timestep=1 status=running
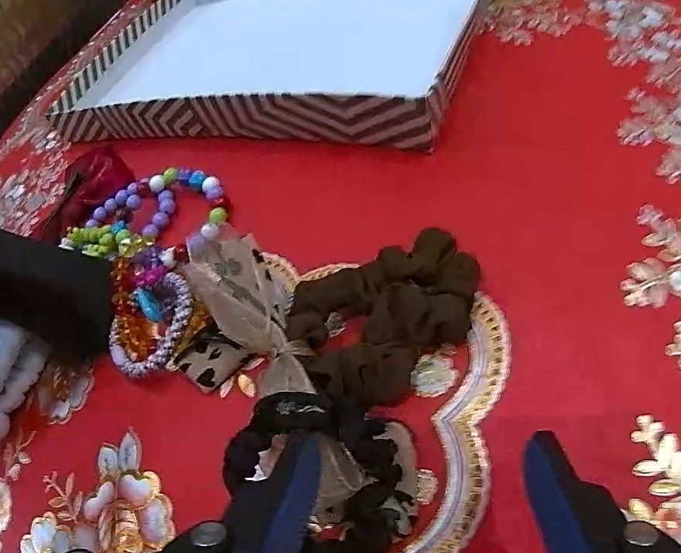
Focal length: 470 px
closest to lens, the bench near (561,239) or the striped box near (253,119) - the bench
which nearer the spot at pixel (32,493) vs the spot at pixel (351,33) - the spot at pixel (32,493)
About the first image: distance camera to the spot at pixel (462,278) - 17.5 centimeters
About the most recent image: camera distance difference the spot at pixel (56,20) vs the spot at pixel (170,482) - 40.0 centimeters
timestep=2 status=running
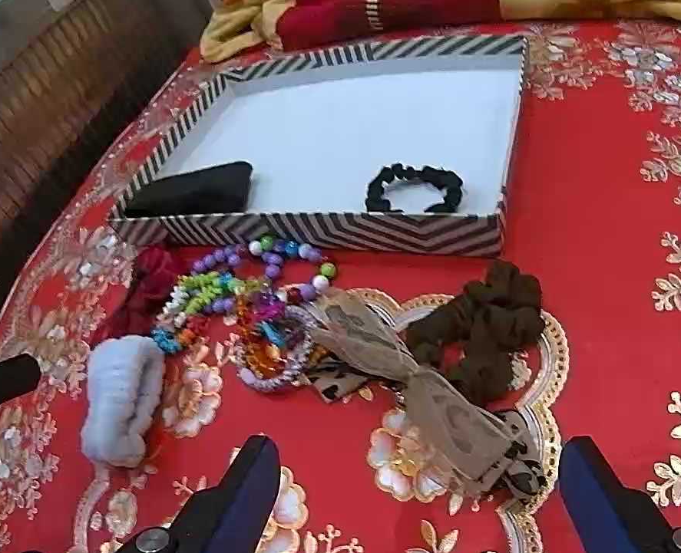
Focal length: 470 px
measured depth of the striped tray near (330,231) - 29.3 centimeters
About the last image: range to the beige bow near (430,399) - 19.4 centimeters
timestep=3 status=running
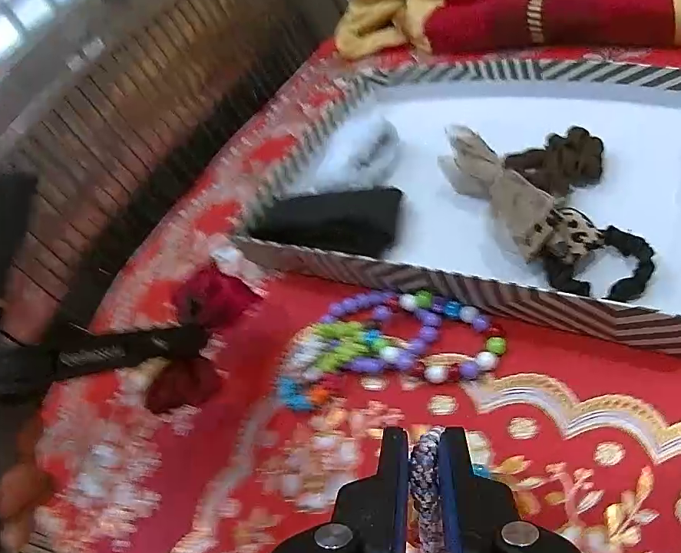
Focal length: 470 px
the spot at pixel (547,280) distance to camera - 24.3 centimeters
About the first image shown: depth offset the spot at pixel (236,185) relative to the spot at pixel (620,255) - 8.0 centimeters
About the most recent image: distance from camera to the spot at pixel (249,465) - 27.2 centimeters
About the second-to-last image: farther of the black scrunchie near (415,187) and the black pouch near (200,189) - the black pouch
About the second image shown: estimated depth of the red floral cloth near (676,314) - 20.3 centimeters
